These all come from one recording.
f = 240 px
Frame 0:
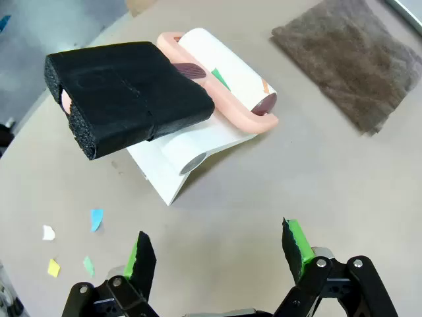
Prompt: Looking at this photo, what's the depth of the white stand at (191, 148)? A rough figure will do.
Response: 15 cm

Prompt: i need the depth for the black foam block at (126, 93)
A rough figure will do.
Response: 12 cm

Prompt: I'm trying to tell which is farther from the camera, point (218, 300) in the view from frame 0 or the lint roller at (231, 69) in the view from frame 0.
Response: point (218, 300) in the view from frame 0

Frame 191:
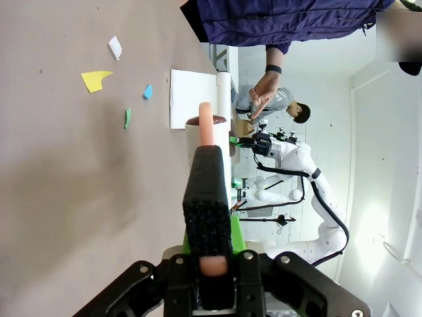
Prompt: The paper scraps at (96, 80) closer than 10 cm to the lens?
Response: no

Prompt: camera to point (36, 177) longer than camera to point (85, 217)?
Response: no

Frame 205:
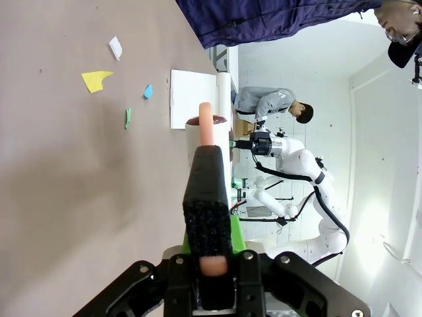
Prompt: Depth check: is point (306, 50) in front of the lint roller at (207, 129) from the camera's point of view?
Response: no

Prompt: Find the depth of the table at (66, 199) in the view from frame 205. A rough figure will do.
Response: 16 cm

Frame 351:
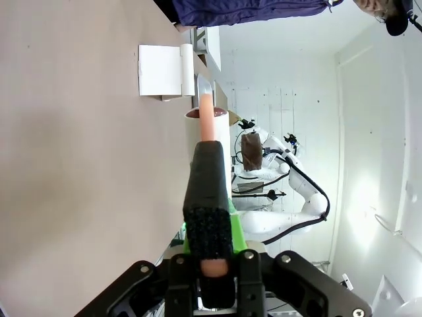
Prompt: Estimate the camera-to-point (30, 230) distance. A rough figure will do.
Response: 17 cm

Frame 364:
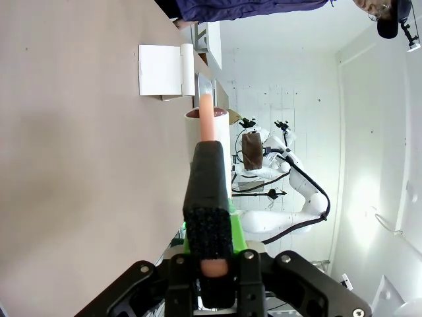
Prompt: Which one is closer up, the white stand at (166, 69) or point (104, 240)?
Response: point (104, 240)

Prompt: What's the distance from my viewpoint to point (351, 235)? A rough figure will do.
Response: 332 cm

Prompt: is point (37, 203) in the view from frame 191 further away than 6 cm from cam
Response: yes

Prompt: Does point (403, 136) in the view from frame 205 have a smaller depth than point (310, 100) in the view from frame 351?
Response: yes

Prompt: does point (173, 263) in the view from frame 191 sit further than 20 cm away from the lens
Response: no

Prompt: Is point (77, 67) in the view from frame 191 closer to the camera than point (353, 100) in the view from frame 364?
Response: yes

